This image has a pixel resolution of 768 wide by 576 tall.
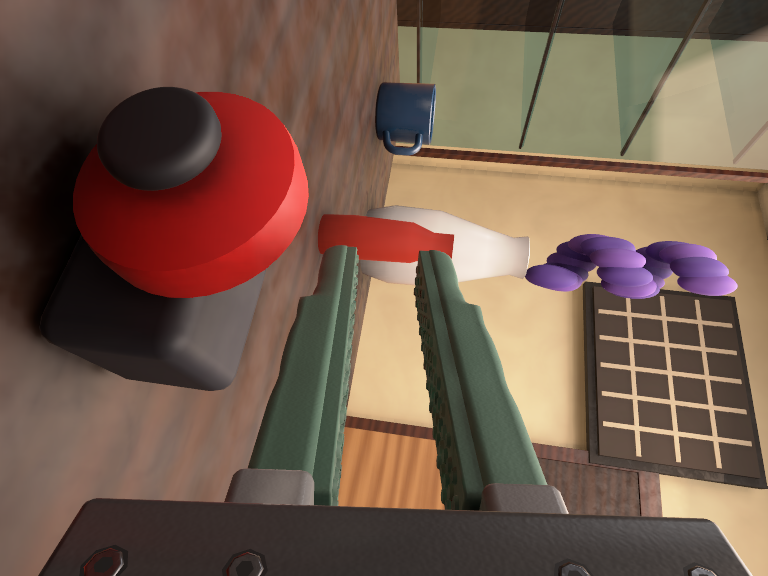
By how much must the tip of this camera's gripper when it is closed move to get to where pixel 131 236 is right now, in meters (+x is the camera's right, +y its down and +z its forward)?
(-0.069, -0.008, -0.038)

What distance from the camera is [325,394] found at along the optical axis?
9.5 centimetres

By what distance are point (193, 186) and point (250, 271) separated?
1.10 inches

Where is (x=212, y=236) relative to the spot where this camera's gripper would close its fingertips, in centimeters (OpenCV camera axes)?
(-4.7, -0.8, -3.9)

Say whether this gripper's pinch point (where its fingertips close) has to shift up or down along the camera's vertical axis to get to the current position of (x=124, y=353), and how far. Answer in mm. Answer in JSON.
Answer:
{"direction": "down", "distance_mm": 26}

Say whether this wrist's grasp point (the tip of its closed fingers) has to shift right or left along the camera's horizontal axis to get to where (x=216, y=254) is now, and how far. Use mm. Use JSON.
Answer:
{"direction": "left", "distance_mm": 46}

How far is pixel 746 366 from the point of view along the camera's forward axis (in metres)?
2.577

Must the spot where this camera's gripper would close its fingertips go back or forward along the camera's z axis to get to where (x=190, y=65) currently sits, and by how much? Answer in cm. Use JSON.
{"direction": "forward", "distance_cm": 5.1}

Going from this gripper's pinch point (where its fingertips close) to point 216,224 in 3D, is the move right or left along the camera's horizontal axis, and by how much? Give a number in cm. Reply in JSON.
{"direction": "left", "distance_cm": 4.6}

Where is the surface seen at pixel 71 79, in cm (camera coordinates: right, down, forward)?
(-10.1, -6.7, 15.4)

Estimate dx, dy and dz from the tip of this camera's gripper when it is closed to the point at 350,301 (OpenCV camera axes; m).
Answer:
(-0.010, 0.010, -0.039)

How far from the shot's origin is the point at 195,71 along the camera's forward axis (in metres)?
0.224

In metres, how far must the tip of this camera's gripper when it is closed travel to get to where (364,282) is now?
0.596

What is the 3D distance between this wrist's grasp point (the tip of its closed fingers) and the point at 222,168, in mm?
63

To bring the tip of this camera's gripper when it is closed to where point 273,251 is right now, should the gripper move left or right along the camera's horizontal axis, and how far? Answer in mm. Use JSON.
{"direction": "left", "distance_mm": 33}

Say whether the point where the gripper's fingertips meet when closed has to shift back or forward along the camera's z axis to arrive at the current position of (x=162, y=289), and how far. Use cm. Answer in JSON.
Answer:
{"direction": "back", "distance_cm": 3.2}

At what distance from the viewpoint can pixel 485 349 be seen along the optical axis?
11.2 centimetres

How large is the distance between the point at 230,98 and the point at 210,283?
61 millimetres

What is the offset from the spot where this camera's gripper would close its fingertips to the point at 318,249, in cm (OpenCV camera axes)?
(-6.5, -3.1, 30.2)

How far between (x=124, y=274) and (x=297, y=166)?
0.057 metres
